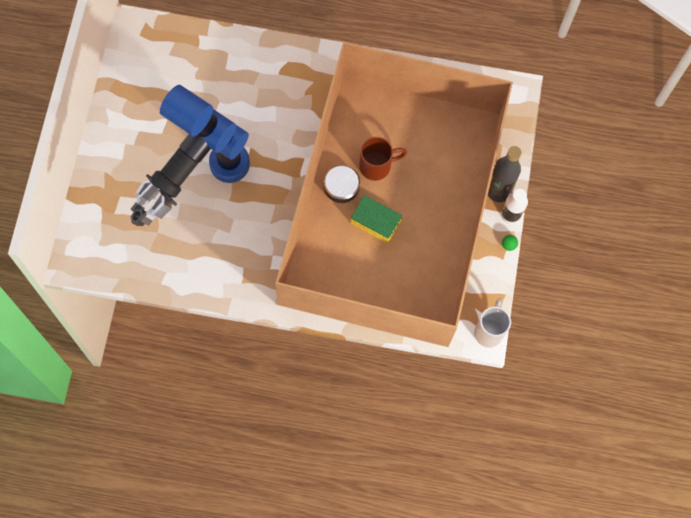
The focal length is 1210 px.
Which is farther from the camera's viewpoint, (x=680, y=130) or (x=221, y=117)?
(x=680, y=130)

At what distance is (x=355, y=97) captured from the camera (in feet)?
9.562

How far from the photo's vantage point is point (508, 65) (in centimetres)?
385.1

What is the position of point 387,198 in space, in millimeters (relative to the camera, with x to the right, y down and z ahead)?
(98, -141, 2837)

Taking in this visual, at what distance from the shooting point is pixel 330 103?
278.2cm

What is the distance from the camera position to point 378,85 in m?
2.926

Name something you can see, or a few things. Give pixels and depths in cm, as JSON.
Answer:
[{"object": "ball", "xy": [510, 243], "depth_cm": 277.5}, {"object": "bottle", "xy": [505, 175], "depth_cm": 270.2}]

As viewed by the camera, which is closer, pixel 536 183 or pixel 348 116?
pixel 348 116

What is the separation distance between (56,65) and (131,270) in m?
1.289

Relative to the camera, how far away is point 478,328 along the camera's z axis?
2.674m

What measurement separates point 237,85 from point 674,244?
1.521 m

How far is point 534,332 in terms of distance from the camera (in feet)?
11.750

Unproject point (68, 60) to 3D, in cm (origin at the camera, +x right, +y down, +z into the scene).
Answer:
(-60.9, -43.6, 265.9)

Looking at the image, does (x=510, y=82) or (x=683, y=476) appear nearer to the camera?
(x=510, y=82)

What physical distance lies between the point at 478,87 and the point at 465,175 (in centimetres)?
20.9

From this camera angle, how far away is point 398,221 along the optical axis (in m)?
2.780

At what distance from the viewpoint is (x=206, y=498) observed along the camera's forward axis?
3406mm

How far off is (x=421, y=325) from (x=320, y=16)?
1.589 metres
